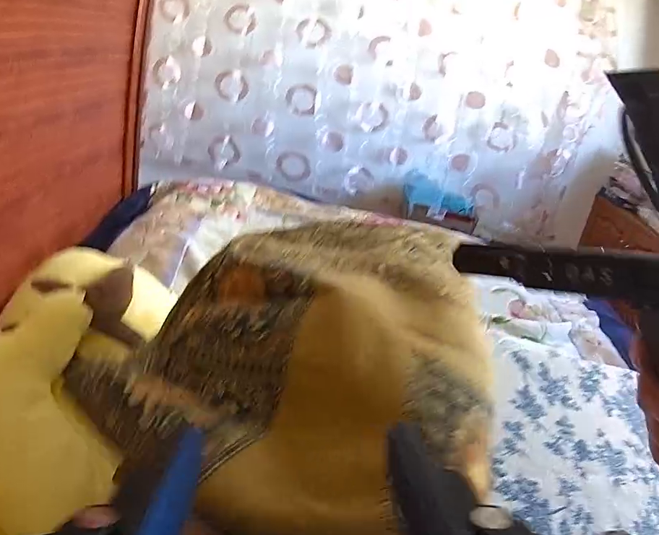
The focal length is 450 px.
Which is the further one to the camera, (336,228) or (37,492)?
(336,228)

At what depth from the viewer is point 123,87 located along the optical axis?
3.005ft

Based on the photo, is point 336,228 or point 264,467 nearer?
point 264,467

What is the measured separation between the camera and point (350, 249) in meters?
0.30

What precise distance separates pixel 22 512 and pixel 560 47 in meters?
2.29

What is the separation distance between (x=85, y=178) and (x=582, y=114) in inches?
80.99

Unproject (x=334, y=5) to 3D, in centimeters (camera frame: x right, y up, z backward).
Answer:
(4.1, 112.1, -167.3)

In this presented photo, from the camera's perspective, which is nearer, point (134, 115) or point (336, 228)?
point (336, 228)

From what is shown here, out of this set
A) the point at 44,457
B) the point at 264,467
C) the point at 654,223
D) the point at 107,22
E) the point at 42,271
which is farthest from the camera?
the point at 654,223

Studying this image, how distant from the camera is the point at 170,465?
8.6 cm

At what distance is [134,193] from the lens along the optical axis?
3.658 ft

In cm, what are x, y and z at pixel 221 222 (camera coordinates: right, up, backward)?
(-26.6, 11.5, -109.2)

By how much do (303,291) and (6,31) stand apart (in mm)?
606

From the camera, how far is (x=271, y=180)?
2.00 meters

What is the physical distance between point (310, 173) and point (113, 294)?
1.68 metres

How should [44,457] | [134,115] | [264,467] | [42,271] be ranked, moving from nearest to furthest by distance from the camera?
[264,467]
[44,457]
[42,271]
[134,115]

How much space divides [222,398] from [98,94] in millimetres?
866

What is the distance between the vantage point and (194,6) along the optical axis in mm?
1654

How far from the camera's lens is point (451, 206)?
6.270ft

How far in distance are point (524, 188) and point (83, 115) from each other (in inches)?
73.76

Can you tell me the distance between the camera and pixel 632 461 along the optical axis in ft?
0.81

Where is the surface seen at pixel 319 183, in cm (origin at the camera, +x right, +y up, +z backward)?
(-4.4, 38.4, -200.9)

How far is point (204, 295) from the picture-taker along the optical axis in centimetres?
23.7
